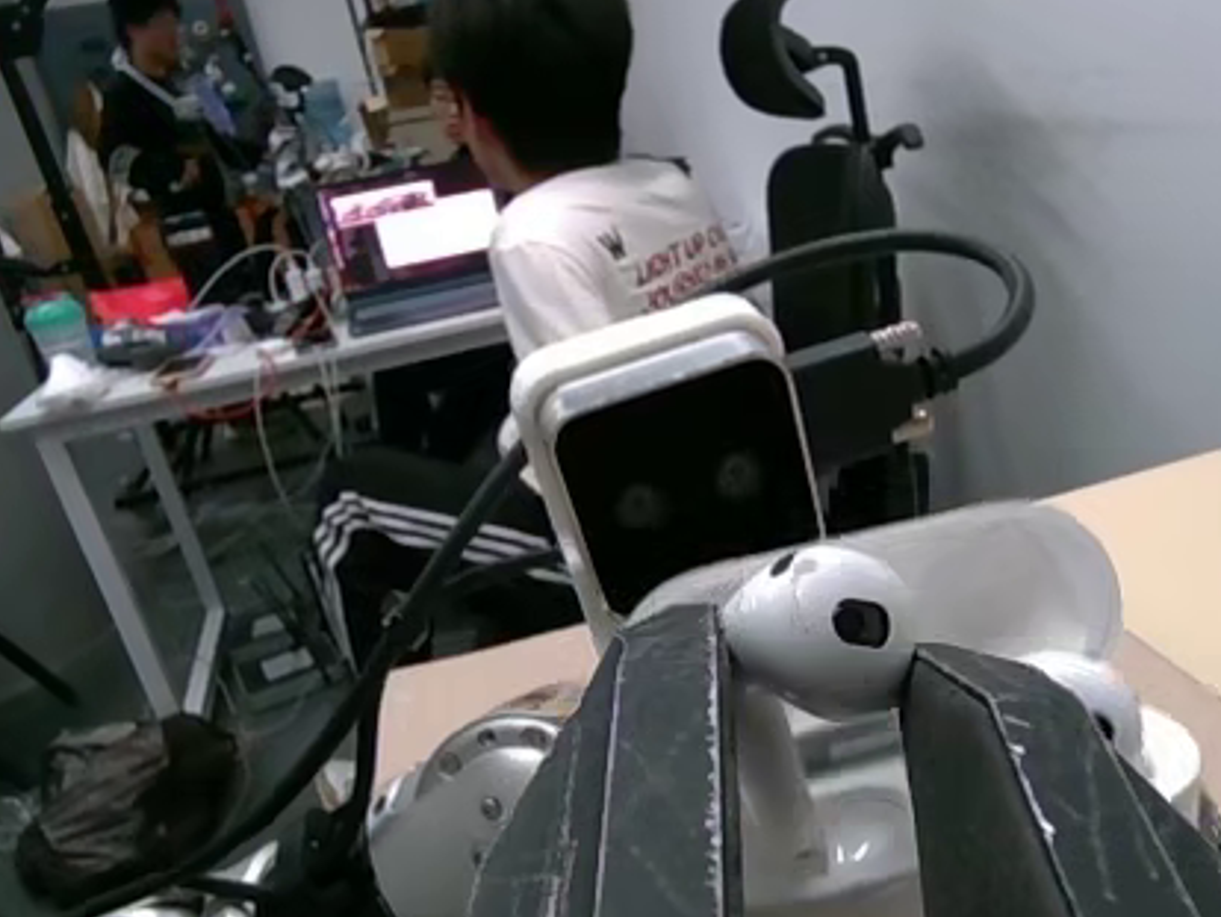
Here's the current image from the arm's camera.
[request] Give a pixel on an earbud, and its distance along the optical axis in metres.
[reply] (812, 623), 0.096 meters
